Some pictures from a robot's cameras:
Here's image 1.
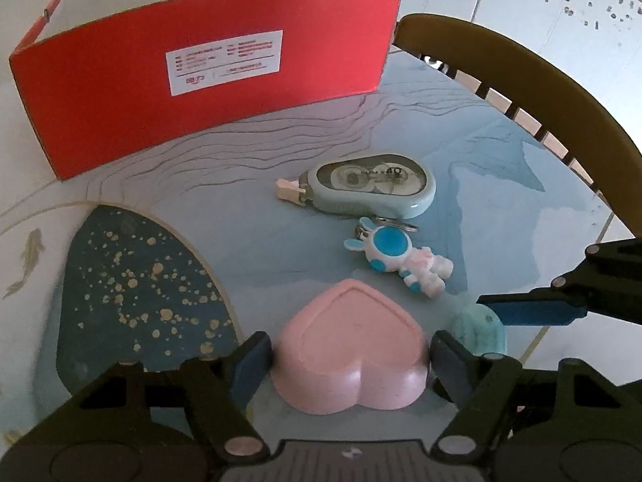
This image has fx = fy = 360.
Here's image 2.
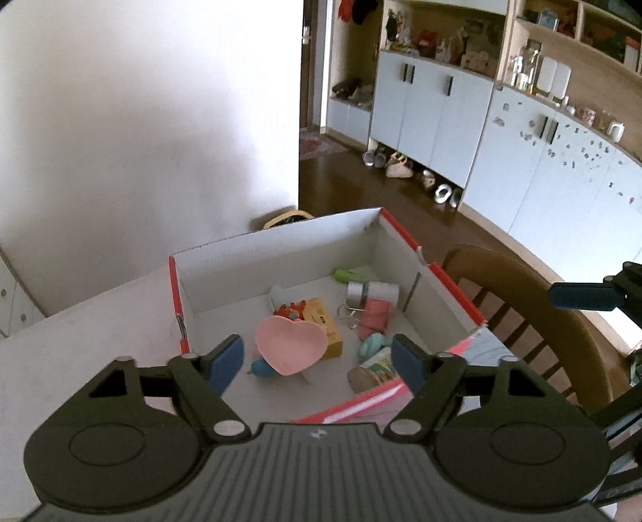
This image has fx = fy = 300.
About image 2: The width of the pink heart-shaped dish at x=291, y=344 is 73 millimetres.
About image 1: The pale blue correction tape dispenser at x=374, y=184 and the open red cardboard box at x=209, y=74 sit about 135 millimetres from each other.
